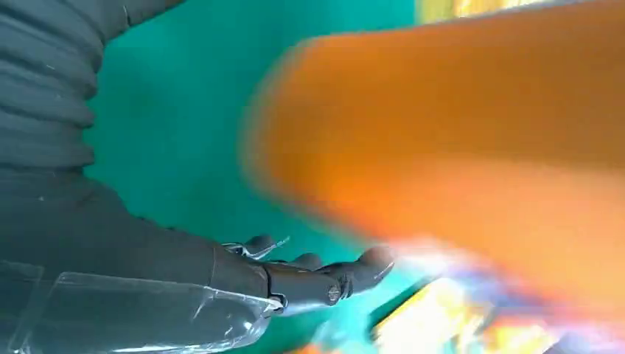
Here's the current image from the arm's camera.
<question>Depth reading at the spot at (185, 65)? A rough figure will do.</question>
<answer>about 17 centimetres</answer>
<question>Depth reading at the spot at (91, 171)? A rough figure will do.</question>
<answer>about 17 centimetres</answer>
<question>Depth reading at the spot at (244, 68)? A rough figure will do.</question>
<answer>about 19 centimetres</answer>
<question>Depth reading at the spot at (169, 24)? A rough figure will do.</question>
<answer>about 16 centimetres</answer>
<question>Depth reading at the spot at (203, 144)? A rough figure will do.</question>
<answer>about 19 centimetres</answer>
